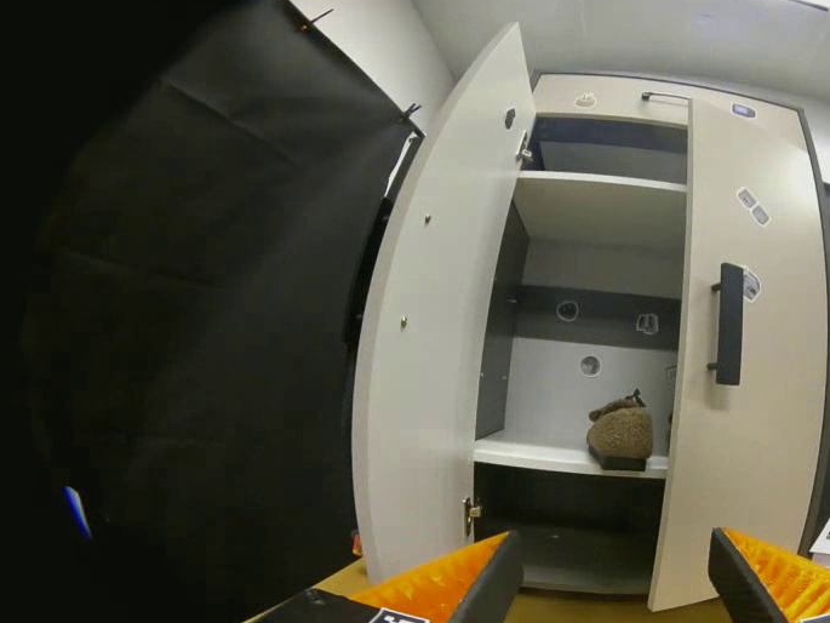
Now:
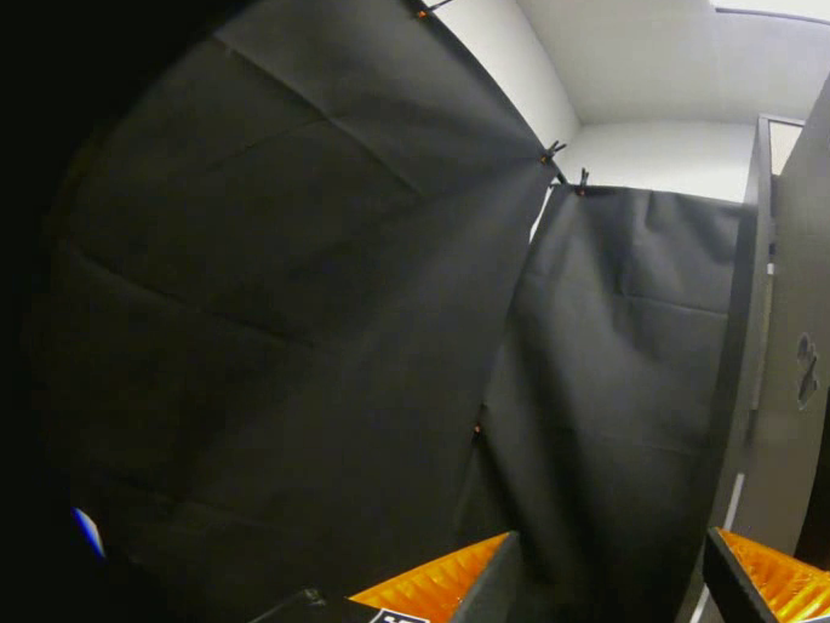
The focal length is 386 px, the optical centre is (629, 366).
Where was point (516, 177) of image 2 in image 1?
[375, 138]
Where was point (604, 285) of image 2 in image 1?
hidden
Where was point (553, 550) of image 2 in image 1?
hidden
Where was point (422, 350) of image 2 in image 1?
[301, 281]
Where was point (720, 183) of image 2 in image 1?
hidden
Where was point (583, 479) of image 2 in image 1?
hidden
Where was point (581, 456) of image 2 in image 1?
hidden
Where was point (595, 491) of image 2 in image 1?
hidden
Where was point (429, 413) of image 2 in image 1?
[309, 331]
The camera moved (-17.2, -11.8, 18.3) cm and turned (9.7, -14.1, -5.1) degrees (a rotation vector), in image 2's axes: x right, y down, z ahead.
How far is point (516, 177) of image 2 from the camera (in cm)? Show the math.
Match in image 1: (375, 138)
Lens distortion: too large to triangulate
Estimated depth ≈ 77.7 cm
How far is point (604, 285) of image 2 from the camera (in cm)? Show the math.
Match in image 1: hidden, so can't triangulate
Estimated depth ≈ 90.7 cm
